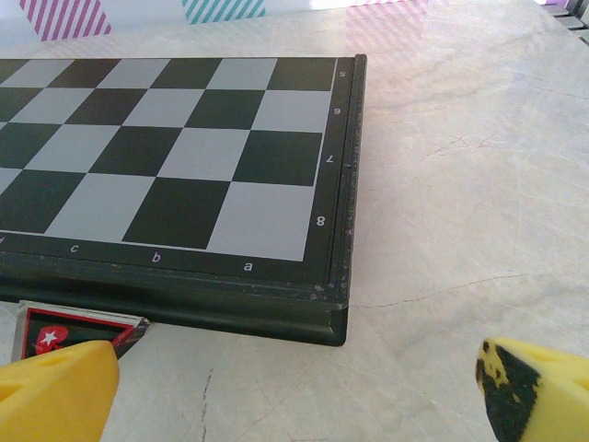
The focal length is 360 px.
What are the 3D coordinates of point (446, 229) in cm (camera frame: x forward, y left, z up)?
(19.5, -8.5, -0.4)

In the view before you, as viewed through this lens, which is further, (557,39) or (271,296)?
(557,39)

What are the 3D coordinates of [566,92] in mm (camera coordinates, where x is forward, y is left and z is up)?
(261, -201, 94)

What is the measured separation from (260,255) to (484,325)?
10.5cm

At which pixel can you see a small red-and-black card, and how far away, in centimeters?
(69, 330), 17.0 centimeters

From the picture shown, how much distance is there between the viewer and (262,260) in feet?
0.475

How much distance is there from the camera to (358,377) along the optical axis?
0.152 metres

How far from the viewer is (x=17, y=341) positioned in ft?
0.568

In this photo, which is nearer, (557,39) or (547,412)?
(547,412)

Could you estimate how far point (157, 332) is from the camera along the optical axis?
0.170m

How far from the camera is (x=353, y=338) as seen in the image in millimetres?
162

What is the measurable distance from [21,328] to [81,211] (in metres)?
0.066

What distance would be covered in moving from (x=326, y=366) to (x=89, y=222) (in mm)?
125

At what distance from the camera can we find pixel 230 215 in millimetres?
161

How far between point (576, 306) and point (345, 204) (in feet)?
0.379

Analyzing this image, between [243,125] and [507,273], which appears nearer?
[507,273]

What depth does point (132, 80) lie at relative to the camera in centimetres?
24.5

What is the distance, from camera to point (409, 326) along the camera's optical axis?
164 mm
